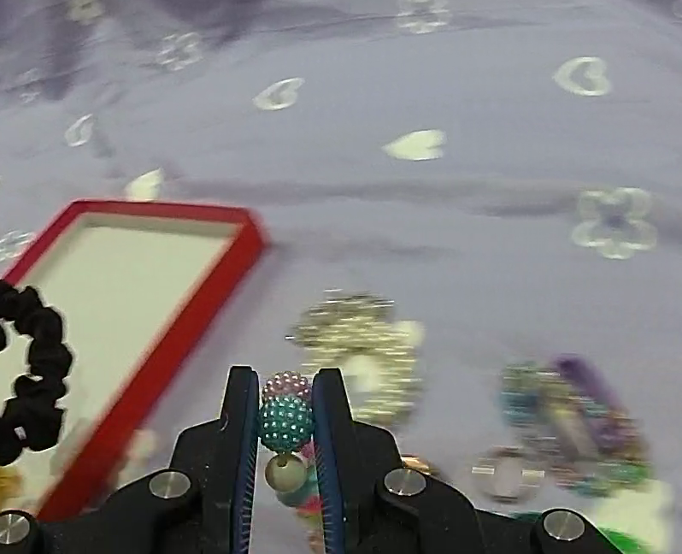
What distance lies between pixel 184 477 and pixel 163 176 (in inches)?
15.48

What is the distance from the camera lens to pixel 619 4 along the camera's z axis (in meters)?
0.342

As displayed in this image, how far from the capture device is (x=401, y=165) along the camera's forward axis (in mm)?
336

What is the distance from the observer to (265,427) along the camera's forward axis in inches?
4.44

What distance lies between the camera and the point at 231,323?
0.302 m

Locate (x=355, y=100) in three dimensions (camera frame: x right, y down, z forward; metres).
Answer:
(0.013, -0.134, 0.386)

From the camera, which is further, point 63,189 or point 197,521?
point 63,189

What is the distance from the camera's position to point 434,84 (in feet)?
1.221

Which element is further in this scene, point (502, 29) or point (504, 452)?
point (502, 29)

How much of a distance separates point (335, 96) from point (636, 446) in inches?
12.73

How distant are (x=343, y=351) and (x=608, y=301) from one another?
0.448 ft

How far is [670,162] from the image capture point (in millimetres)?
282

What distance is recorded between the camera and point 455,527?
0.068m

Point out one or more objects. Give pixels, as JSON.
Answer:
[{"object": "beaded bracelet", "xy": [286, 421]}]

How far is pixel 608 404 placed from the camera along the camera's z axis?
0.199 metres

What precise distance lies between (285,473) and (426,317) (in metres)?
0.168

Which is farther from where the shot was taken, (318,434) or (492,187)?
(492,187)

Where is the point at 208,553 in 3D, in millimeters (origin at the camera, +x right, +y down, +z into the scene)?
(-17, 39, 65)
